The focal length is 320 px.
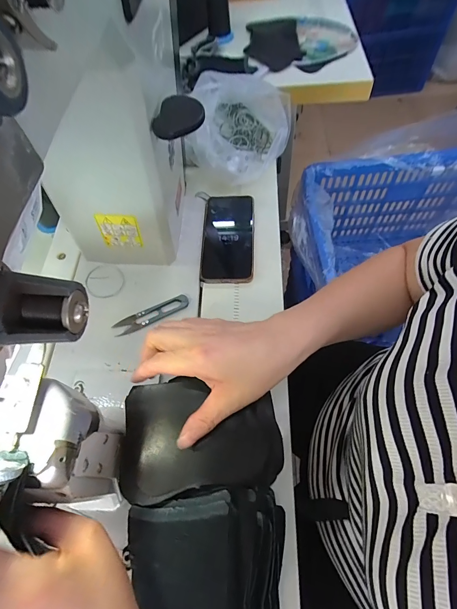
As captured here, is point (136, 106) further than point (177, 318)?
No

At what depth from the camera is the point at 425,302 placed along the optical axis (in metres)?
0.26

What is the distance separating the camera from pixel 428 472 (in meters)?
0.19

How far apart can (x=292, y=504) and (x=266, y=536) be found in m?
0.10

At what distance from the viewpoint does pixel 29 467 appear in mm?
187

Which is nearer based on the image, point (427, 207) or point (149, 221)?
point (149, 221)

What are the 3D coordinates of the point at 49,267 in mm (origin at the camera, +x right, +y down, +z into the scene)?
(-264, -54, 469)

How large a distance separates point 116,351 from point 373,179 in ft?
2.58

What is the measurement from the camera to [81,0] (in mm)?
202

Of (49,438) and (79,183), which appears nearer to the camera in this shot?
(49,438)

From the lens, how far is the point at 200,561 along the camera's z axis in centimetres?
24.5

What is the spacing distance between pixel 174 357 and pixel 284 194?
109.0 cm

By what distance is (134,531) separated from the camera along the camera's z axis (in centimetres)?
27.1

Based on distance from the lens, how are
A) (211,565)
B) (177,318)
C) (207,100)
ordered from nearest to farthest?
(211,565) → (177,318) → (207,100)

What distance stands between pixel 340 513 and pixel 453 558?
0.21 meters

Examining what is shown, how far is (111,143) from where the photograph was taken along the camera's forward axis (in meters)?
0.29

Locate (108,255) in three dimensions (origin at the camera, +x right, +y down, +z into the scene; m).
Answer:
(-0.167, -0.068, 0.442)

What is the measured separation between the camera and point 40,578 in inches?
6.53

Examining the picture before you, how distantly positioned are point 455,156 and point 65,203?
905 millimetres

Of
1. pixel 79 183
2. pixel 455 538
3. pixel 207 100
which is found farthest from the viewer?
pixel 207 100

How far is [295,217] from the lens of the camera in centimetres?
72.6

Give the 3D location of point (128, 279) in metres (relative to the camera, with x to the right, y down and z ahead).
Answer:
(-0.142, -0.035, 0.451)

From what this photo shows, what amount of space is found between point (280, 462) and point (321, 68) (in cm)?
81.3
